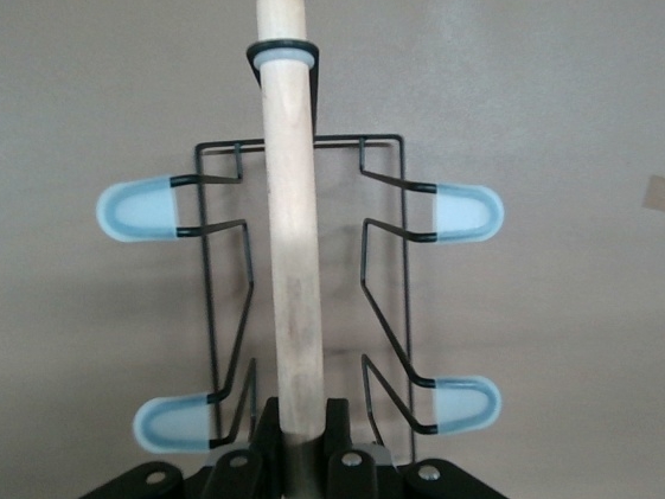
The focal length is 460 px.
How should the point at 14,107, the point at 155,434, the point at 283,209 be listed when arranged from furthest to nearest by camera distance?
the point at 14,107, the point at 155,434, the point at 283,209

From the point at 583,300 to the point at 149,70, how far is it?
33.4 centimetres

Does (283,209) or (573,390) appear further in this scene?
(573,390)

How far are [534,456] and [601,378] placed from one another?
0.250ft

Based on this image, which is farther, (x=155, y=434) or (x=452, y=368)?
(x=452, y=368)

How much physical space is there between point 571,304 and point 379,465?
25.5 centimetres

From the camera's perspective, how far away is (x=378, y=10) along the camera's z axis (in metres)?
0.295

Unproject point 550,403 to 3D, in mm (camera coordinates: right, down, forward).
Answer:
(160, 113, 333)

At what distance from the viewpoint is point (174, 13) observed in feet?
0.958

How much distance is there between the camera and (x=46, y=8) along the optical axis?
0.289m

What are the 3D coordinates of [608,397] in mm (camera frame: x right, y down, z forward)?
(203, 109, 333)

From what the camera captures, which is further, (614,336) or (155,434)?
(614,336)

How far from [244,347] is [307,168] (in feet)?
0.738

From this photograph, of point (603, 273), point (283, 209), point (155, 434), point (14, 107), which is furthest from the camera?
point (603, 273)

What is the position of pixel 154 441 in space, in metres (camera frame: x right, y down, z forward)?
(-0.056, 0.061, 0.145)

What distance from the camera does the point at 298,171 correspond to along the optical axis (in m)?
0.120

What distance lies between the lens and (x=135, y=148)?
302 mm

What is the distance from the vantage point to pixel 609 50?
0.302 m

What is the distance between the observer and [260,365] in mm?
322

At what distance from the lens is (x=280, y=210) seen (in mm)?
121

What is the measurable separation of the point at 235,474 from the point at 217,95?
249 millimetres

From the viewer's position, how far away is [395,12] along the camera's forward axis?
0.295 metres

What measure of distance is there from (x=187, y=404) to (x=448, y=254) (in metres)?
0.214
